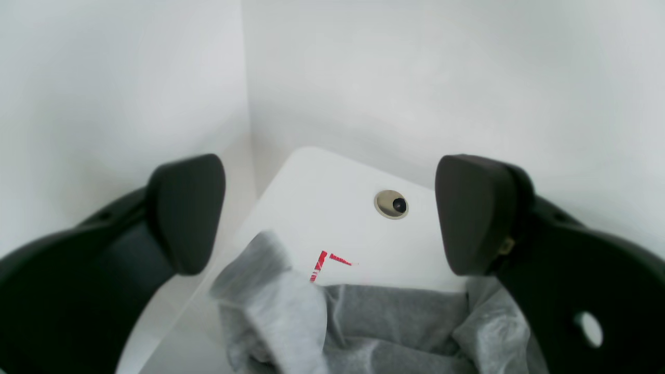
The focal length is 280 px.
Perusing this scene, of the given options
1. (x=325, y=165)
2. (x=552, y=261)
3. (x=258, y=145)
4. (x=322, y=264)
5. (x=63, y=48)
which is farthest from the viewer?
(x=258, y=145)

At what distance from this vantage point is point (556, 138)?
1.756ft

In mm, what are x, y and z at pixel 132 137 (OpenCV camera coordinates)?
(-324, -82, 442)

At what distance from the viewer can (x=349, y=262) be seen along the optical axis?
0.46 meters

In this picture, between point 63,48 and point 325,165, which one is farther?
point 325,165

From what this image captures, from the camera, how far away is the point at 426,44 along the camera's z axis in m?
0.49

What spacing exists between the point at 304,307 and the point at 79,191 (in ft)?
1.19

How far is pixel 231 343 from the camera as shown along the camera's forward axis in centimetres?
35.0

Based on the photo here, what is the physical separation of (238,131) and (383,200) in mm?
420

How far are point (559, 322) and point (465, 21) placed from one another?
1.686 ft

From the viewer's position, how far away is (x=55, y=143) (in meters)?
0.34

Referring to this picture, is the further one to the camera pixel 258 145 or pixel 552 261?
pixel 258 145

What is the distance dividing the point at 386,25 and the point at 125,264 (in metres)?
0.54

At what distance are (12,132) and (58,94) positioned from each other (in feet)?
0.20

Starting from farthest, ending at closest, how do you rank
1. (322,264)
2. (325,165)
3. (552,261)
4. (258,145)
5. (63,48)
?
(258,145) → (325,165) → (322,264) → (63,48) → (552,261)

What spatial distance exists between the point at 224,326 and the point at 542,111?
0.62m

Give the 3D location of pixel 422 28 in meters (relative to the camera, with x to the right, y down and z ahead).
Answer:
(0.143, -0.273, 0.475)

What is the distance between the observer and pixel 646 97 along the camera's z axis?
0.44 meters

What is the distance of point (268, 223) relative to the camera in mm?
479

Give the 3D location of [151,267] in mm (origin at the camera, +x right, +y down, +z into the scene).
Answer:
(-48, 20, 72)

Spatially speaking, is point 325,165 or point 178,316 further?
point 325,165

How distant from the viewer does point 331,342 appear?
0.36 m

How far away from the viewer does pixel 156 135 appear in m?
0.49
